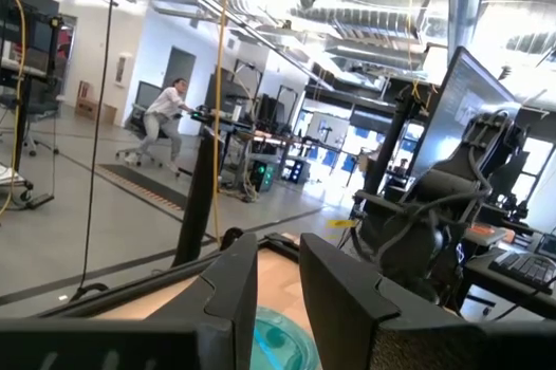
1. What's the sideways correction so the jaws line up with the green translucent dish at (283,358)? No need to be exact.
Right by 4cm.
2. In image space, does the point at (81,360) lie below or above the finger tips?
Below.
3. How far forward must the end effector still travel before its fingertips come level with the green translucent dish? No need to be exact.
27cm.
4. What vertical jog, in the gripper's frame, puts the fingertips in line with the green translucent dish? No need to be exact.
Down by 32cm.
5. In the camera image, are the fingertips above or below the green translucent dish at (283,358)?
Above.
